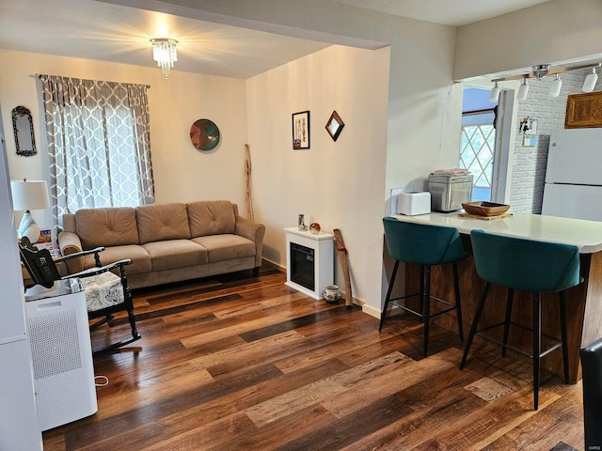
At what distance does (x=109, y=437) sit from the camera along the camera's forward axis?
1.91 metres

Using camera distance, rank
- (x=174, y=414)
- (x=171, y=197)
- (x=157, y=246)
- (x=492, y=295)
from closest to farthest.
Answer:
(x=174, y=414), (x=492, y=295), (x=157, y=246), (x=171, y=197)

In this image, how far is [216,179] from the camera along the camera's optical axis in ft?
16.6

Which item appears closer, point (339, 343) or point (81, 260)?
point (339, 343)

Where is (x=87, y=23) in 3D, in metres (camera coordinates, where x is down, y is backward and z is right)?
(-1.51, -2.91, -1.59)

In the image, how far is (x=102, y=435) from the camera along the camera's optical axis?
1.92 metres

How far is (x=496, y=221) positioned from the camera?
2.80 meters

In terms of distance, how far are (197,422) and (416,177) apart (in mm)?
2397

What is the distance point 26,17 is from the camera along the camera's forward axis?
9.18ft

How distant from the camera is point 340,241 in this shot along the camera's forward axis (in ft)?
12.0

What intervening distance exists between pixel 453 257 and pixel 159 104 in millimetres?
3690

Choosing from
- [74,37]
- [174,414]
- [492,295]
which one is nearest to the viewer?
[174,414]

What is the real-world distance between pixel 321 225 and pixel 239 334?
1.46 m

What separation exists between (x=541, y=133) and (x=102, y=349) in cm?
502

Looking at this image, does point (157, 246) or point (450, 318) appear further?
point (157, 246)

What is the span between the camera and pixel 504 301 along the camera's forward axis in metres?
2.66

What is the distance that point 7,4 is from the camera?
2.52 metres

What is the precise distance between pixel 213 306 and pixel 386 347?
1598 mm

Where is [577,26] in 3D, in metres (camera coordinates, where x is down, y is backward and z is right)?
(-1.27, -2.51, 1.77)

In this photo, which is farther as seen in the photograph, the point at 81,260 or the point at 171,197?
the point at 171,197

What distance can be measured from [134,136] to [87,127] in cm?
47

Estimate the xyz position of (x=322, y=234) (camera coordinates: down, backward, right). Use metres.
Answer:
(0.09, -3.83, 0.21)

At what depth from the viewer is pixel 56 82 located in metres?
3.92
